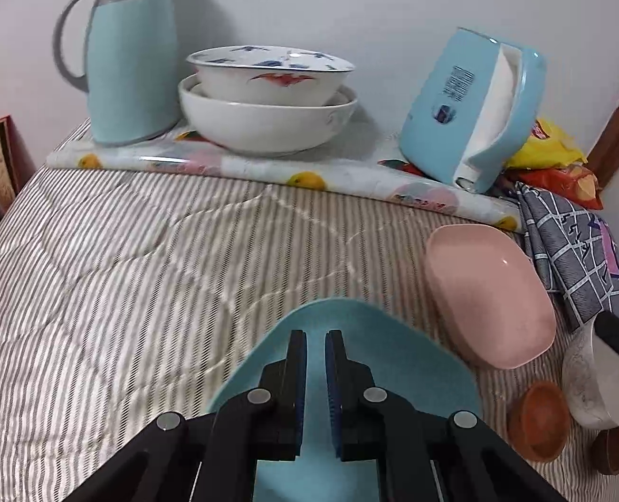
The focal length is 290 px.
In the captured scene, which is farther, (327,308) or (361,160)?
(361,160)

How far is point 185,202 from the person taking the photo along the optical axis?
25.0 cm

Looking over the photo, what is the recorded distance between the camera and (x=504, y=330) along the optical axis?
0.222 meters

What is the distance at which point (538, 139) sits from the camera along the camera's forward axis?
12.76 inches

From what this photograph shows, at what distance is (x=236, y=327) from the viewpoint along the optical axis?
189 mm

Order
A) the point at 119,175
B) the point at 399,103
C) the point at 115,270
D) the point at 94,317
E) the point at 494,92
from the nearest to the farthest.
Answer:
the point at 94,317 → the point at 115,270 → the point at 494,92 → the point at 119,175 → the point at 399,103

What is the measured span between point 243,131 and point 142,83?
15.4 centimetres

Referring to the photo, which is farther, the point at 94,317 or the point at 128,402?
the point at 94,317

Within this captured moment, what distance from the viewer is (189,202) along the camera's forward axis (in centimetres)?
25.1

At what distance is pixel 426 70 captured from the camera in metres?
0.347

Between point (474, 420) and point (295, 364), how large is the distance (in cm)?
6.1

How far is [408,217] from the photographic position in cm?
28.9

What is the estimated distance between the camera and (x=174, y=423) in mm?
64

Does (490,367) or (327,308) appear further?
(490,367)

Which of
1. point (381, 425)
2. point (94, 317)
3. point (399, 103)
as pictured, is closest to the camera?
point (381, 425)

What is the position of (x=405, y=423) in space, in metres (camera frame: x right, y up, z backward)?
(0.025, -0.045, -0.064)

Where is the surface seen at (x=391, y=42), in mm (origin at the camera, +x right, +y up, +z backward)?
(112, 296, -322)

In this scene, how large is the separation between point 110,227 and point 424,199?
0.997ft

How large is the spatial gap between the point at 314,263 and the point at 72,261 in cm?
21.3

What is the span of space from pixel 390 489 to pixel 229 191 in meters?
0.263

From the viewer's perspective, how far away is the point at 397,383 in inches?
6.00

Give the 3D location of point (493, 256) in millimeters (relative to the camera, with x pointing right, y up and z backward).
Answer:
(195, -4, -267)

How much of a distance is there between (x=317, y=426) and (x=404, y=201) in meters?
0.227
